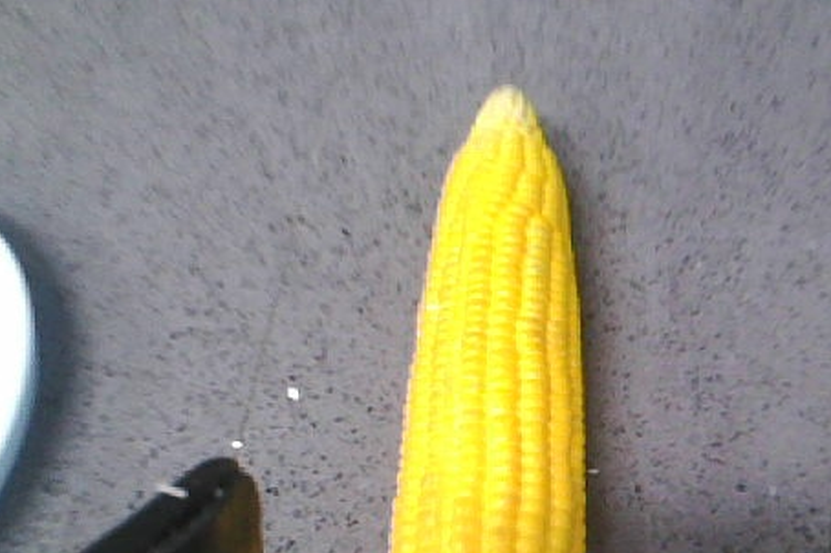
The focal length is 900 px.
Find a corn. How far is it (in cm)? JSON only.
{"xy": [491, 493], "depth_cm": 22.6}
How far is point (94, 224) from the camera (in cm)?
33.1
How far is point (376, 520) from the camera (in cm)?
27.0
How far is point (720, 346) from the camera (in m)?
0.293
